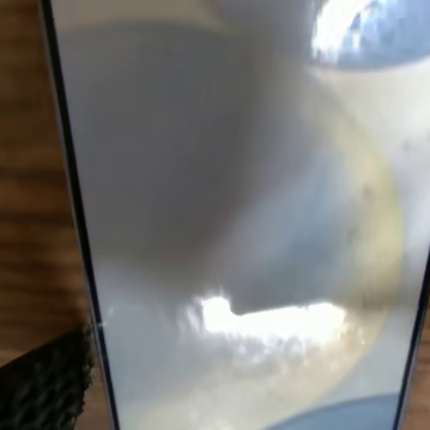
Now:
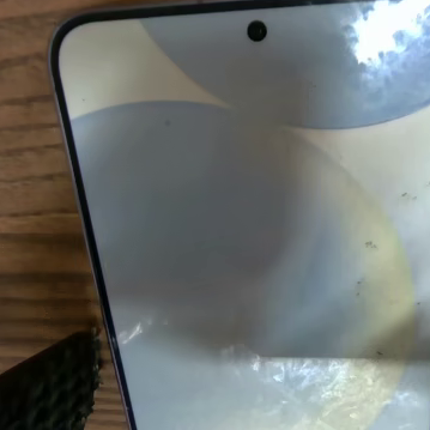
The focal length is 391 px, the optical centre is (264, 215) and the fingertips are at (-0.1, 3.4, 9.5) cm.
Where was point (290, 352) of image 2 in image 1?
[274, 300]
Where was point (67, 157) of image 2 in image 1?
[50, 81]
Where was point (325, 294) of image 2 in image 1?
[317, 239]
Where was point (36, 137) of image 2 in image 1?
[10, 55]
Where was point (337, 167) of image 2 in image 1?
[341, 110]
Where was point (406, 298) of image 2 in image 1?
[395, 249]
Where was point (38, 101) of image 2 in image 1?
[15, 12]
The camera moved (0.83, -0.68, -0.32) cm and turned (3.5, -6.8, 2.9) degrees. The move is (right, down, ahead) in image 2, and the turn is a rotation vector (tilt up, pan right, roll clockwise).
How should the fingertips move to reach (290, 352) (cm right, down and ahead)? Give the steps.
In image 1: (274, 300)
Lens distortion: small
Without the rotation = (274, 300) rotated by (-3.5, 6.8, -2.9) degrees = (326, 325)
Shift in x = 326 - 290 = 36 px
Pixels from centre = 326 - 264 = 62 px
Depth = (focal length · move right - pixels from centre · move ahead) / shift = (391 · 0.83 - 62 · (-0.32)) / 36 = (324.53 - (-19.84)) / 36 = 344.37 / 36 = 9.6 cm
Right of the camera = (x - centre x) · depth / focal length = (290 - 264) · 9.6 / 391 = 0.6 cm
Down from the camera = (y - centre y) · depth / focal length = (352 - 215) · 9.6 / 391 = 3.4 cm
Offset = (right, down, depth) - fingertips = (0.6, 3.4, 9.6) - (-0.1, 3.4, 9.5) = (0.7, 0.0, 0.1) cm
Is that point where the fingertips would close? yes
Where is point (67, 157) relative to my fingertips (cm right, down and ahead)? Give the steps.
In image 1: (50, 81)
Lens distortion: small
Without the rotation = (50, 81) rotated by (-3.5, 6.8, -2.9) degrees = (105, 123)
Shift in x = 105 - 67 = 38 px
Pixels from centre = 105 - 264 = -159 px
Depth = (focal length · move right - pixels from centre · move ahead) / shift = (391 · 0.83 - (-159) · (-0.32)) / 38 = (324.53 - 50.88) / 38 = 273.65 / 38 = 7.2 cm
Right of the camera = (x - centre x) · depth / focal length = (67 - 264) · 7.2 / 391 = -3.6 cm
Down from the camera = (y - centre y) · depth / focal length = (157 - 215) · 7.2 / 391 = -1.1 cm
Offset = (right, down, depth) - fingertips = (-3.6, -1.1, 7.2) - (-0.1, 3.4, 9.5) = (-3.5, -4.5, -2.3) cm
Is that point where the fingertips would close? no
